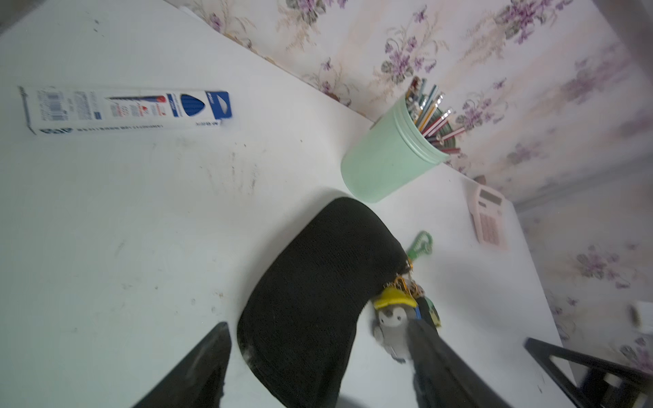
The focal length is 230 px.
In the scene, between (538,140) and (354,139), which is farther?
(538,140)

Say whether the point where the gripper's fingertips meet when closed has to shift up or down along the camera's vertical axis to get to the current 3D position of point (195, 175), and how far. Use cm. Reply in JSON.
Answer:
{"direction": "up", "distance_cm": 8.1}

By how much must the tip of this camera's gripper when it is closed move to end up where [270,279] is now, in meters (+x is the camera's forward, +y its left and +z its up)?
(0.161, 0.058, -0.032)

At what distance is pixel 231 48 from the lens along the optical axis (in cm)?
40.2

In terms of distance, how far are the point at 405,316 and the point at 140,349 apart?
293mm

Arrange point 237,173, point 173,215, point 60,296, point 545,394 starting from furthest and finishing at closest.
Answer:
point 545,394, point 237,173, point 173,215, point 60,296

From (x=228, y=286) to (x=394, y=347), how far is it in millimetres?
221

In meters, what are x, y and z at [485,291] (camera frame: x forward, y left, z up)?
(0.487, -0.348, -0.182)

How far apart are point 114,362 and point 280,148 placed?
0.970ft

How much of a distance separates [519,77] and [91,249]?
72.8 cm

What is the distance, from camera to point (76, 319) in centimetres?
19.7

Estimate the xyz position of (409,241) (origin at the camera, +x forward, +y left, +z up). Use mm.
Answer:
(434, -165, -73)

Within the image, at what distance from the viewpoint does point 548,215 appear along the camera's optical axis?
0.74 meters

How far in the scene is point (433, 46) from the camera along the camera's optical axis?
16.83 inches

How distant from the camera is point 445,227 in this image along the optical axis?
19.95 inches

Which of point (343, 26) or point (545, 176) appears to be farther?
point (545, 176)

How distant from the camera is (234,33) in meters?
0.43

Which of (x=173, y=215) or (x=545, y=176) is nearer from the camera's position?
(x=173, y=215)

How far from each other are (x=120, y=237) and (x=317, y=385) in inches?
9.74

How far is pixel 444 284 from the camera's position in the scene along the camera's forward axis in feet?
1.43

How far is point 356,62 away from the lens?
461mm

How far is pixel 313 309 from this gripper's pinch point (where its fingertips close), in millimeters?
189

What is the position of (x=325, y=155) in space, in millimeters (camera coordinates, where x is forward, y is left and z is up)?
(414, -6, 78)

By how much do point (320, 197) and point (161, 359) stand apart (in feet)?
0.86

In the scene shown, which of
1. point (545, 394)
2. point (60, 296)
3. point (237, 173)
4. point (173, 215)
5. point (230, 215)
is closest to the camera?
point (60, 296)

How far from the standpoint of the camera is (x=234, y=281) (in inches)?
10.59

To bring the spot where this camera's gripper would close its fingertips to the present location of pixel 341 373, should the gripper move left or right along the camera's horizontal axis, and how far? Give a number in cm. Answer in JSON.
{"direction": "right", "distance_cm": 2.2}
